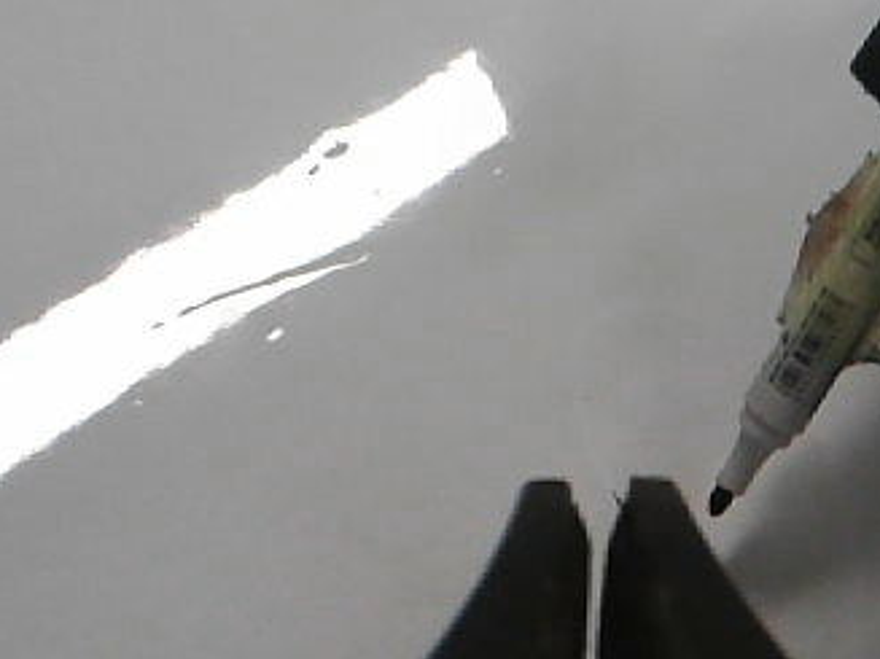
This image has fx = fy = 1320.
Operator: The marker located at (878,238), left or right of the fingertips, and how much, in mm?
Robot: 56 mm right.
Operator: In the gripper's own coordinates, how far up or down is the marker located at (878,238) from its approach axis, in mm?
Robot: 24 mm down.
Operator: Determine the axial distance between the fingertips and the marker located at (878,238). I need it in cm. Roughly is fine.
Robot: About 14 cm.
